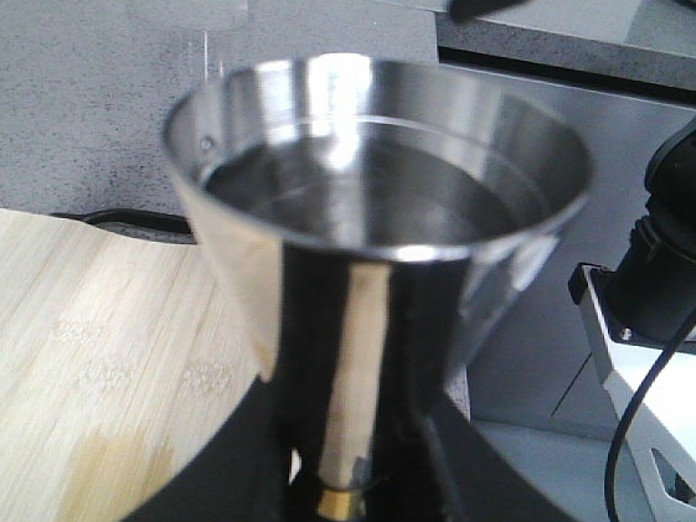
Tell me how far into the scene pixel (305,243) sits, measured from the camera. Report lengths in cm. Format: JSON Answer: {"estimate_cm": 5.6}
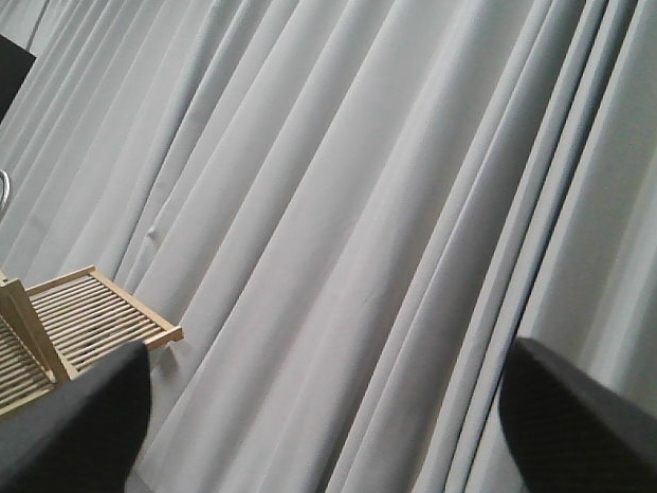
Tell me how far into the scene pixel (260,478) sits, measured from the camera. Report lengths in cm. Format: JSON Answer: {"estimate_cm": 84.3}
